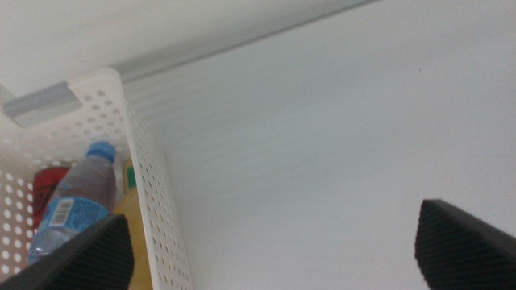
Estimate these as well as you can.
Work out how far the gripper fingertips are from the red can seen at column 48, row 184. 16.5 inches
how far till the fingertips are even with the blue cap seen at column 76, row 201 8.8 inches
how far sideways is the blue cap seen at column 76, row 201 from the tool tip Left by 7.3 inches
